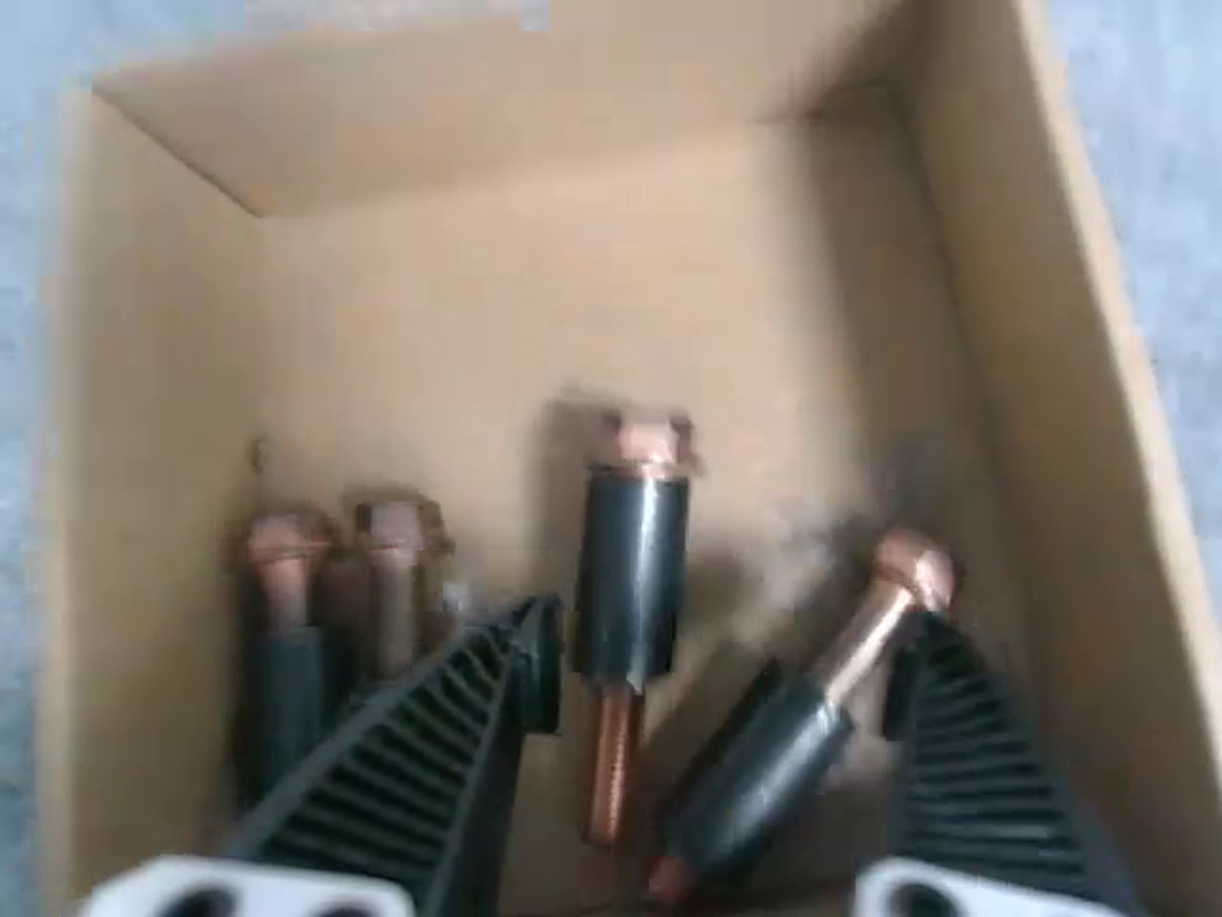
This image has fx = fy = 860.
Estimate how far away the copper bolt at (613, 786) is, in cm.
14.0
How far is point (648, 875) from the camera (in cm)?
15.1
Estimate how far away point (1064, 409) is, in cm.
13.3
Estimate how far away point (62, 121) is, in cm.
14.8
